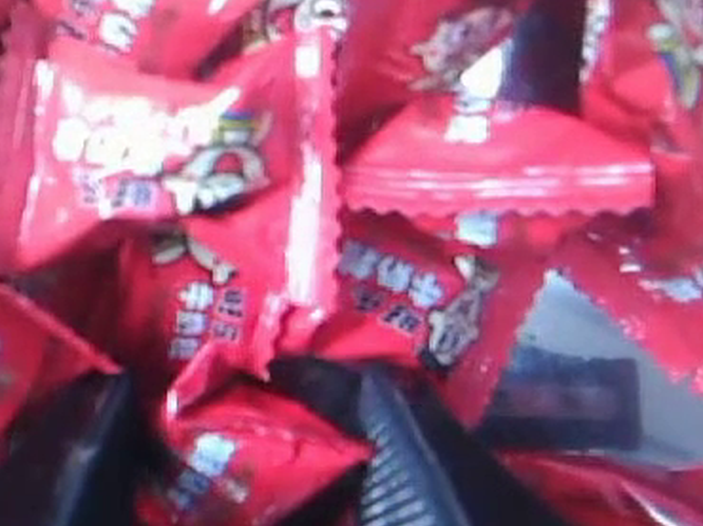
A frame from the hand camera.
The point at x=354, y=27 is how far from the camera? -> 10 centimetres.
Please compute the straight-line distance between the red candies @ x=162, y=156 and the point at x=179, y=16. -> 2 centimetres.
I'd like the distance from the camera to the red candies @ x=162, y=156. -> 10 centimetres.
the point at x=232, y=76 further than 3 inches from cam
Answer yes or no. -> Yes.
